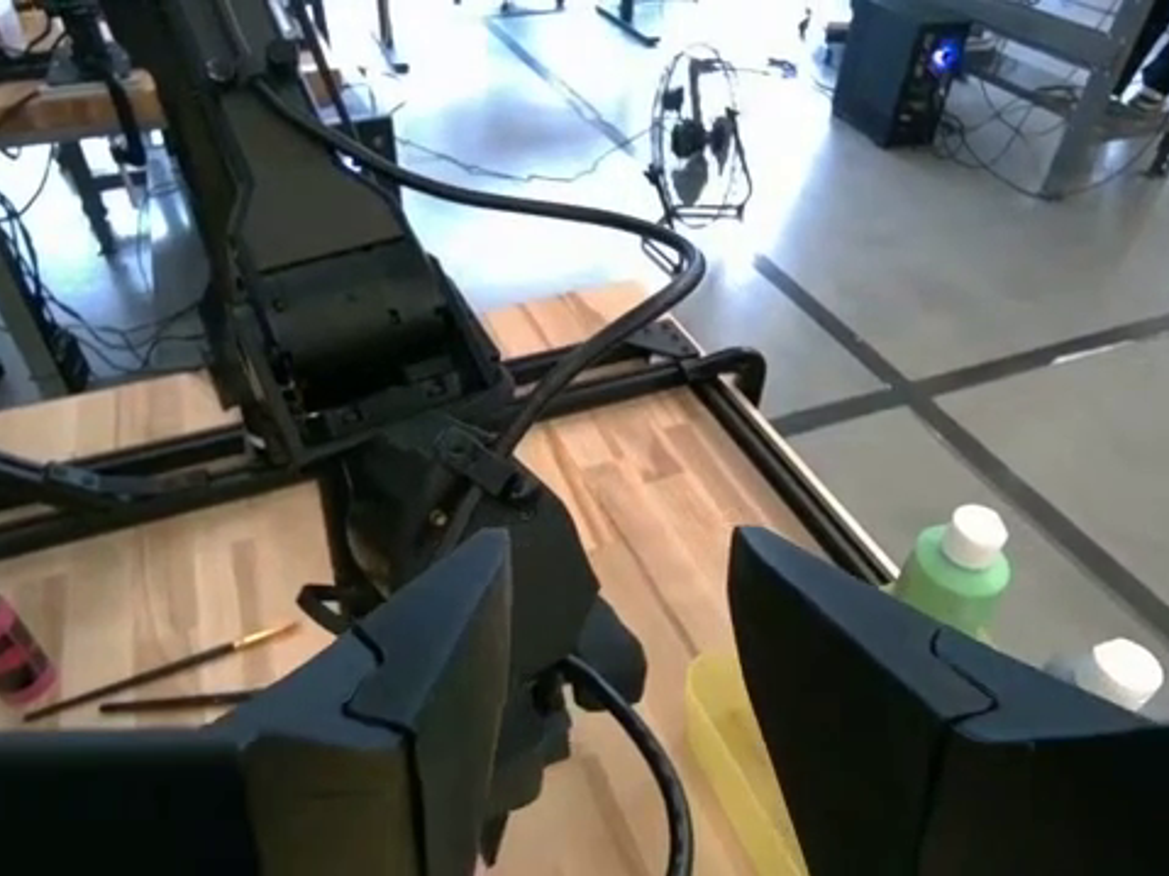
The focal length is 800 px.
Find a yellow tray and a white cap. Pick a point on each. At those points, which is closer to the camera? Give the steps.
Yellow tray: pixel (716, 669), depth ~ 47.0 cm
White cap: pixel (974, 538), depth ~ 40.8 cm
Comparison: 40.8 < 47.0
Answer: white cap
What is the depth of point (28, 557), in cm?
59.0
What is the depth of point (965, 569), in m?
0.42
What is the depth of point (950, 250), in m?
2.62
